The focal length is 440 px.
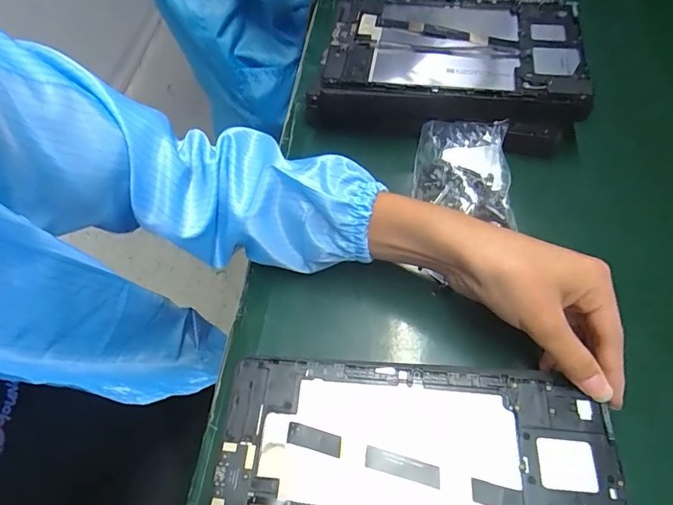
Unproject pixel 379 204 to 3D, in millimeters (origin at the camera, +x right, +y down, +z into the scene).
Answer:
(30, -33, 309)

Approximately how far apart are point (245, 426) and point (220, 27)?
2.026ft

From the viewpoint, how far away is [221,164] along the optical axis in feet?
1.118

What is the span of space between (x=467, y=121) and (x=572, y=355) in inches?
9.29

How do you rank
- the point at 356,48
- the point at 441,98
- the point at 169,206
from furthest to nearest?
the point at 356,48 > the point at 441,98 > the point at 169,206

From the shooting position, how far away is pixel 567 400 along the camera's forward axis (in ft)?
0.913

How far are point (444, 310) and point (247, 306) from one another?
0.511ft

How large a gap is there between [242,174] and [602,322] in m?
0.265

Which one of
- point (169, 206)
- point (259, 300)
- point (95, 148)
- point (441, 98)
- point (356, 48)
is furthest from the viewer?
point (356, 48)

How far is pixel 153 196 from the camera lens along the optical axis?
0.311 meters

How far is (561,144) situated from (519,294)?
0.215 meters

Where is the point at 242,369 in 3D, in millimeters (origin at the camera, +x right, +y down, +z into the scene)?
(-64, 80, 296)

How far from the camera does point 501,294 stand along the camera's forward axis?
275mm

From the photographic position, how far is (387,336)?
0.333m

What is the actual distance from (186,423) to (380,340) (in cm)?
19.3

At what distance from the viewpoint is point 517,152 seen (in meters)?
0.427

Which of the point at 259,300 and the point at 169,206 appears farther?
the point at 259,300

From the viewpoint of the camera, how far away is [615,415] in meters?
0.276

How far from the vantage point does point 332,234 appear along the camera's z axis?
322 millimetres

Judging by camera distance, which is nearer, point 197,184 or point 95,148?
point 95,148

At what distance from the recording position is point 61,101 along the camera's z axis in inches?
10.28

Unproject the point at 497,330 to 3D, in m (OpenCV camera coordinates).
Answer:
(0.120, 0.058, 0.326)

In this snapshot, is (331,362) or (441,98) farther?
(441,98)
